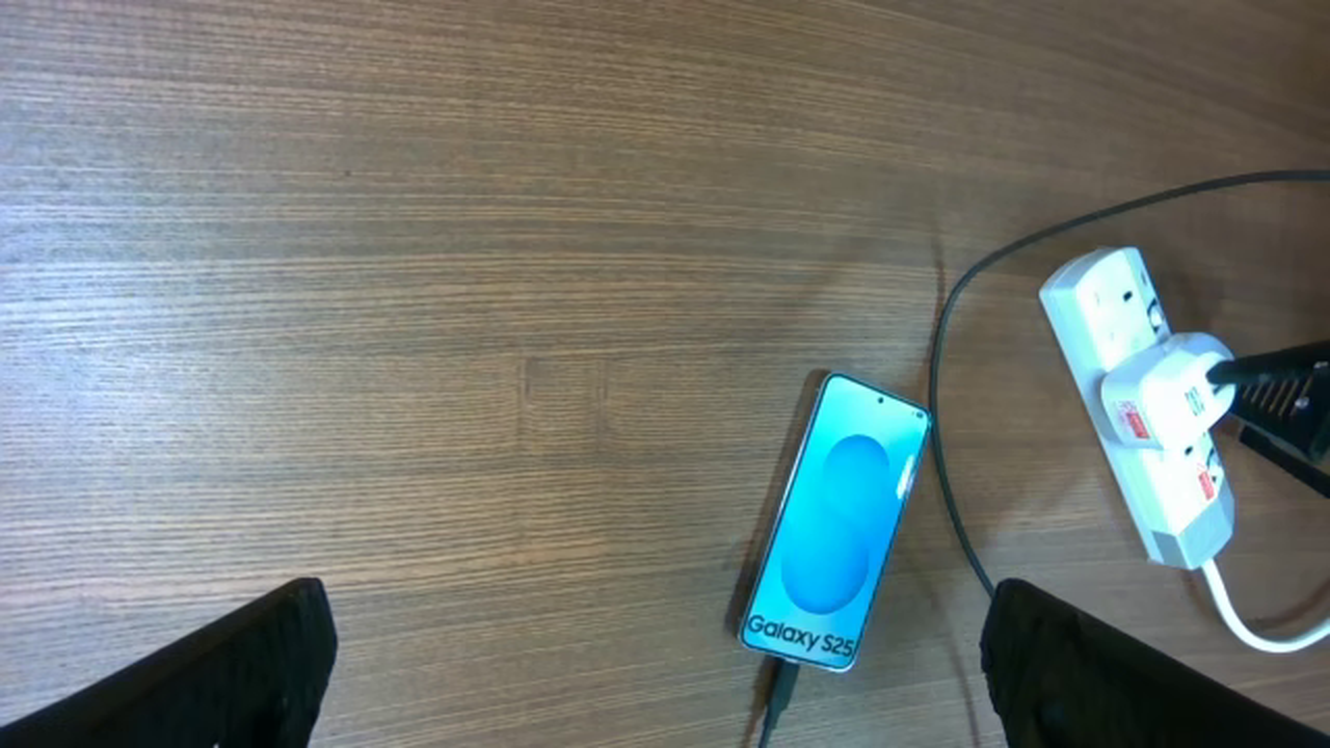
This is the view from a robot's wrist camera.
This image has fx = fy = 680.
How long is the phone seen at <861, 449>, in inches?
It comes to about 5.7 inches.
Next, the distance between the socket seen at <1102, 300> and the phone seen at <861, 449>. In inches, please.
About 6.6 inches.
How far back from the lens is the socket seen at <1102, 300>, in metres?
0.375 metres, roughly.
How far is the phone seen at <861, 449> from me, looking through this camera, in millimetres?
350 millimetres from the camera.
